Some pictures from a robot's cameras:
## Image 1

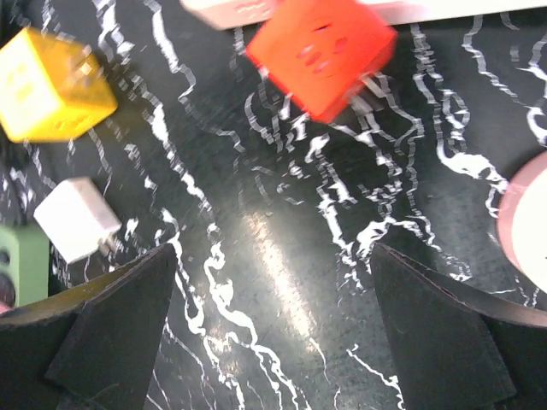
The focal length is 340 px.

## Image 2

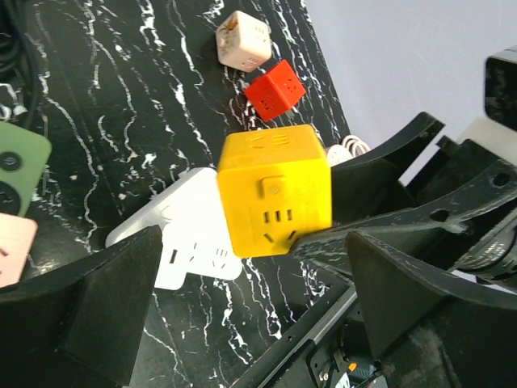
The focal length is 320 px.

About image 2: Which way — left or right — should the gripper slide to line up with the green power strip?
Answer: left
